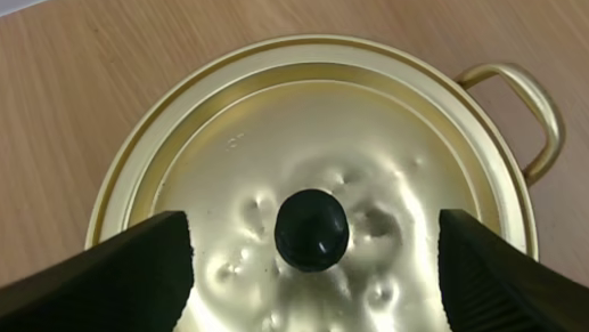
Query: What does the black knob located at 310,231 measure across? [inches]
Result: 1
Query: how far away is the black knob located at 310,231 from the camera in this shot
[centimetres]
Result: 16
